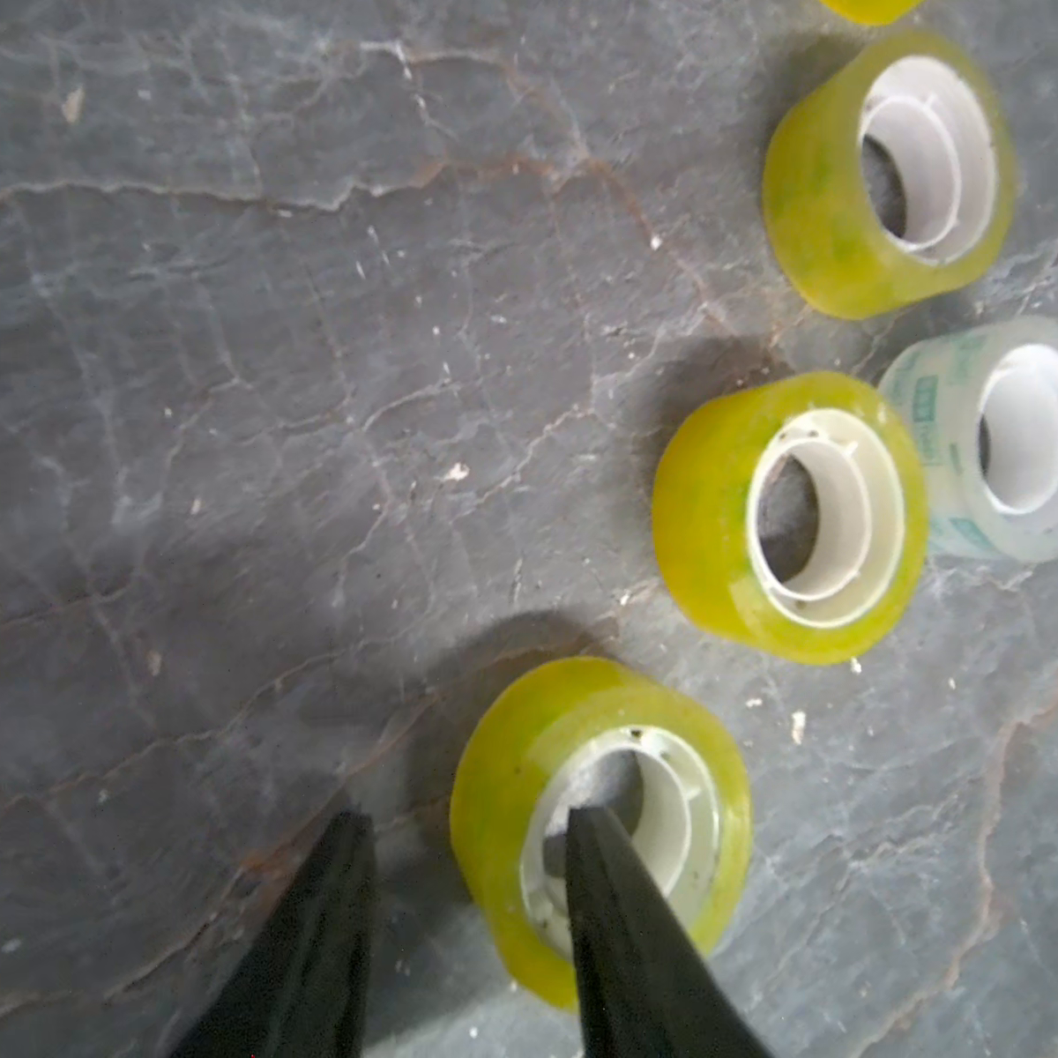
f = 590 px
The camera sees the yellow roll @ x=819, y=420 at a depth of 10.6cm.
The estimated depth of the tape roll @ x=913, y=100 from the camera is 11.4cm.
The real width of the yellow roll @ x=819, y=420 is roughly 5.0cm.
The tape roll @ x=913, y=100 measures 4.9cm across.
